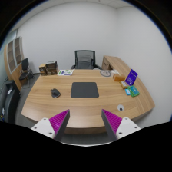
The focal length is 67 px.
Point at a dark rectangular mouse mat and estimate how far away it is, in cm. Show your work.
Location: (84, 90)
Opposite edges: (71, 90), (97, 90)
Span in the image = 97 − 71 = 26 px
Actual span ≈ 25.4 cm
Depth = focal length × actual span ÷ span in the image = 67 × 25.4 ÷ 26 = 65.5 cm
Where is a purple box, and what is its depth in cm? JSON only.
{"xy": [132, 76], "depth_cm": 68.3}
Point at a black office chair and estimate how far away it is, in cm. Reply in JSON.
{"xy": [84, 59], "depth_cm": 122.3}
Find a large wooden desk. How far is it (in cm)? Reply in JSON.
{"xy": [46, 107], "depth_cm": 47.1}
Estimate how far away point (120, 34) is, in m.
1.210
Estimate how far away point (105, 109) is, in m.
0.507
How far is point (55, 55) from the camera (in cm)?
174.9
